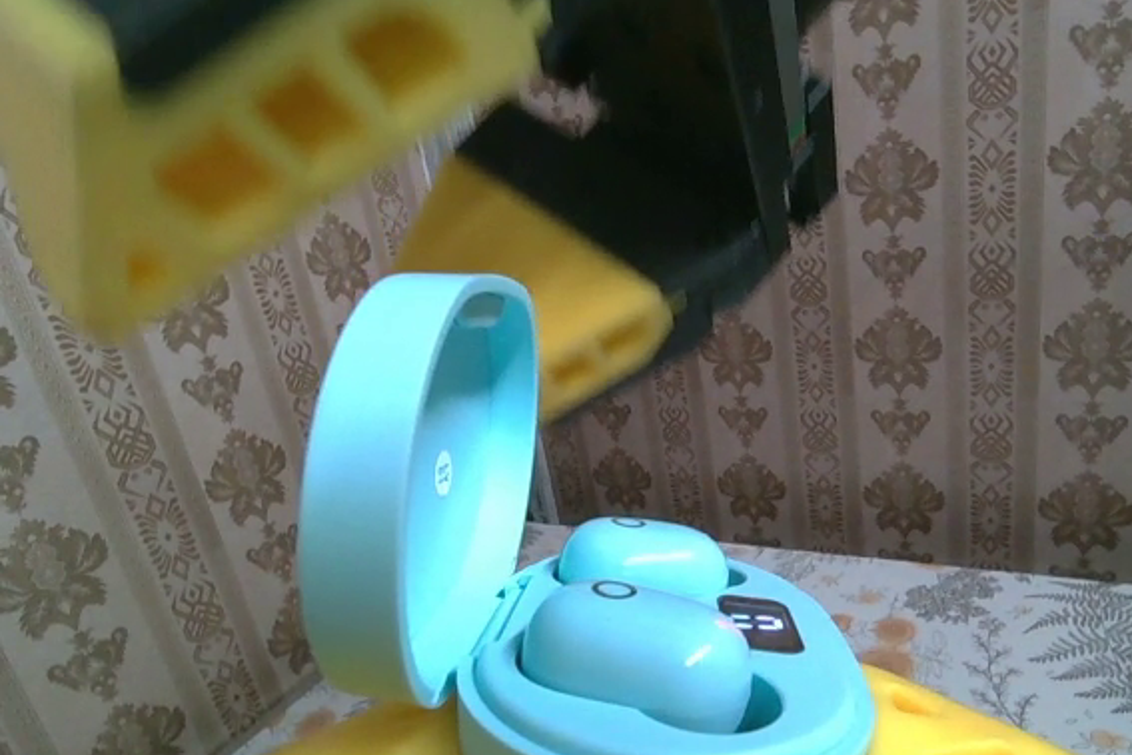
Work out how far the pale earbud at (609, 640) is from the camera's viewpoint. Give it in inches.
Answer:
2.5
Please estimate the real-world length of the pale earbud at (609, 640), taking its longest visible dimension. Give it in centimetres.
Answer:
2.0
